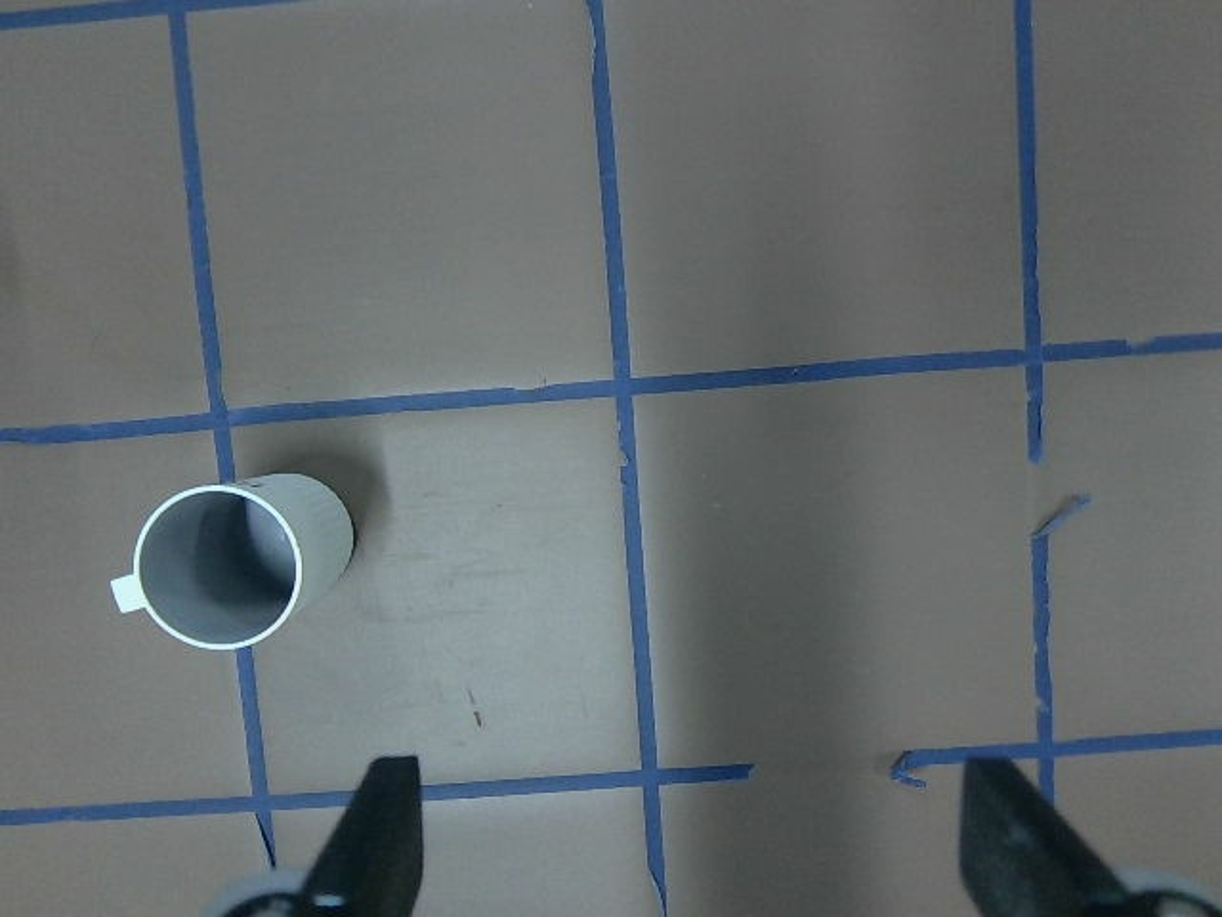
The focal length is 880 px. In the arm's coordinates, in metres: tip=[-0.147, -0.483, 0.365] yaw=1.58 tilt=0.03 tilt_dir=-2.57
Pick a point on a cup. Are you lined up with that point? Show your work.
Cup: pixel (231, 554)
Spot straight below the gripper: (649, 510)
Gap right in the image ≈ -0.246 m
Gap up in the image ≈ -0.023 m
Image right, in the arm's axes = (cos(yaw), sin(yaw)) = (cos(1.58), sin(1.58)) = (-0.009, 1.000)
Image up, in the arm's axes = (-sin(yaw), cos(yaw)) = (-1.000, -0.009)
Move = gap right × image right + gap up × image up = -0.246 × (-0.009, 1.000) + (-0.023) × (-1.000, -0.009) = (0.025, -0.246) m
Target = tip + move = (-0.147, -0.483) + (0.025, -0.246) = (-0.122, -0.729) m
Length of the move = √(0.025² + (-0.246)²) = 0.247 m
Lined up (within 0.02 m)? 0.247 ≥ 0.02, so no
